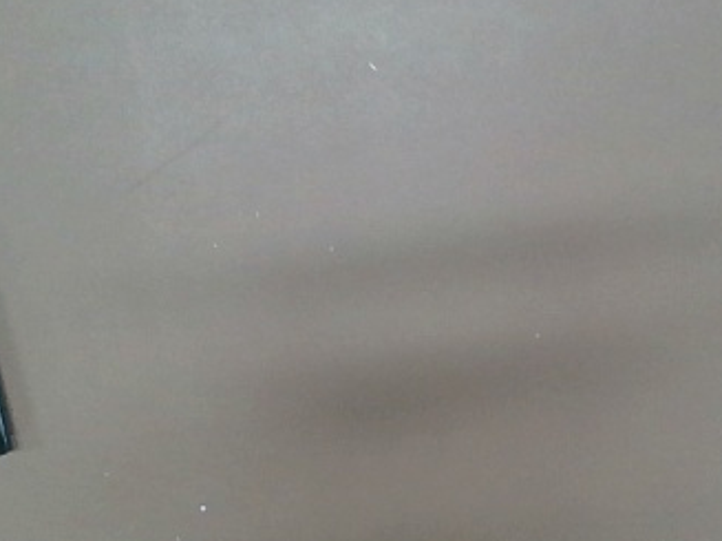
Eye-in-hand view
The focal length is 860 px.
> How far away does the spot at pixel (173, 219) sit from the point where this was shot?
21.9 inches
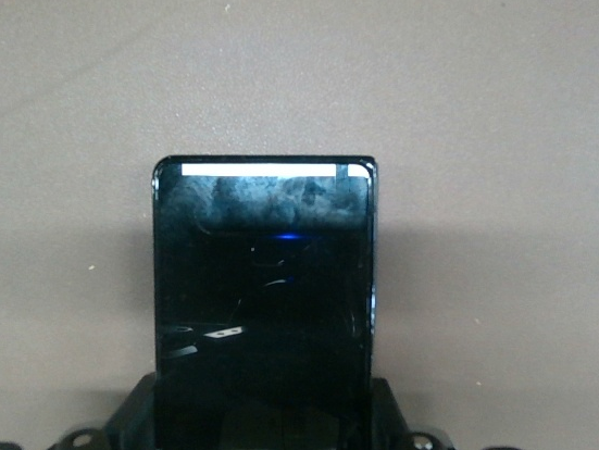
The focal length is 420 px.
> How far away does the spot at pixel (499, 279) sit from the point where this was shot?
5.8 inches
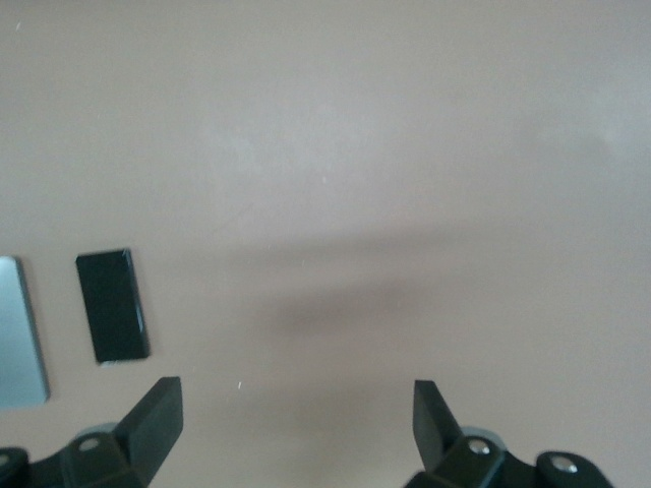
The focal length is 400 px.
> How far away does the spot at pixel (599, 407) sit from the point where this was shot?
23.0 inches
